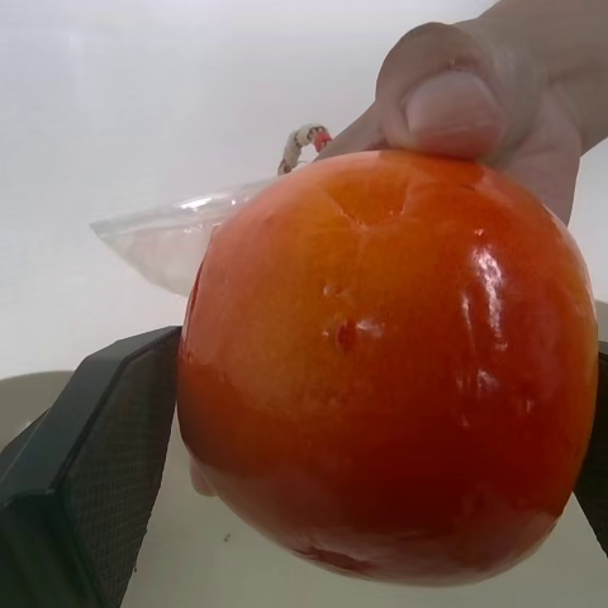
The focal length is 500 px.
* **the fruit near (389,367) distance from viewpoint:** 6.4 cm
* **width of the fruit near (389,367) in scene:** 6.3 cm
